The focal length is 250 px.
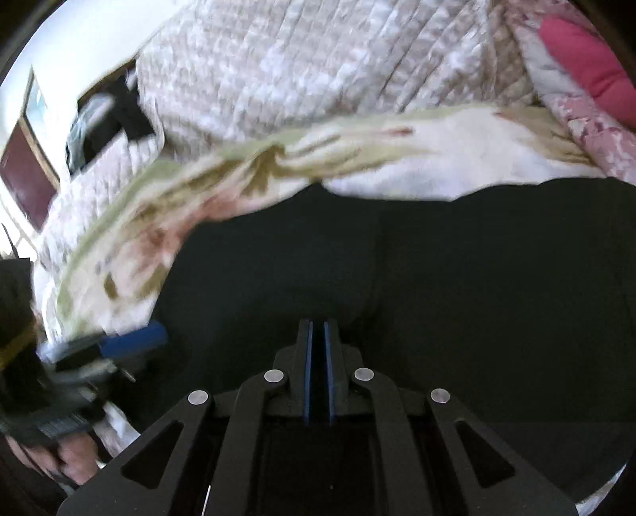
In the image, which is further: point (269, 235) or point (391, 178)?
point (391, 178)

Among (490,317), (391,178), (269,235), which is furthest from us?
(391,178)

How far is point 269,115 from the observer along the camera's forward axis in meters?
0.422

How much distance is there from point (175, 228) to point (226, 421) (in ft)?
1.131

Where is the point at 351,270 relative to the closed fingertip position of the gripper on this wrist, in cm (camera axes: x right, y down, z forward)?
(1.9, -3.4, 1.2)

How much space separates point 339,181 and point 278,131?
298 millimetres

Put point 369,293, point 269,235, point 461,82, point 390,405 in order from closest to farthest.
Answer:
point 390,405 < point 369,293 < point 269,235 < point 461,82

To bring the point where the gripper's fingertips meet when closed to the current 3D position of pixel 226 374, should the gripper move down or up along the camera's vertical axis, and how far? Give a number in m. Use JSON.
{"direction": "down", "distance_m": 0.028}

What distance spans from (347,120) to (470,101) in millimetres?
243

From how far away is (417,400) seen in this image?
2.71 inches

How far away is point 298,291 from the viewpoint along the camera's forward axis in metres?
0.146

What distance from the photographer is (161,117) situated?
17.57 inches

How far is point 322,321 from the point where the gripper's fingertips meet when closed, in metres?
0.007

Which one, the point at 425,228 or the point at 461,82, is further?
the point at 461,82

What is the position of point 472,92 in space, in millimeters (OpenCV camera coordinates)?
(283, -316, 290)

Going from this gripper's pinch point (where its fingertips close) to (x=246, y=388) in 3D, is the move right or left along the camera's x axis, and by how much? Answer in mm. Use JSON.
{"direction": "left", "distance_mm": 24}

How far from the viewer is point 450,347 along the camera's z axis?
97 mm

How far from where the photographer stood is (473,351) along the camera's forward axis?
0.298ft

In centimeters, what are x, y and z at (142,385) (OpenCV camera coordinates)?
(-12.9, 8.9, 13.1)

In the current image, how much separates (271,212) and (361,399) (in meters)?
0.167

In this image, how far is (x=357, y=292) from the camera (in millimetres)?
132

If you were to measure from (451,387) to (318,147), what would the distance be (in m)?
0.309

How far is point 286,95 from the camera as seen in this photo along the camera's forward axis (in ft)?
1.270

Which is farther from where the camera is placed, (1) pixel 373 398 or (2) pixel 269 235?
(2) pixel 269 235

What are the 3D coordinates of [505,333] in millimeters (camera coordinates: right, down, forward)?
(90, 32, 88)

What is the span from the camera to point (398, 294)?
12.3cm

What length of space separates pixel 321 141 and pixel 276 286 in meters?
0.242
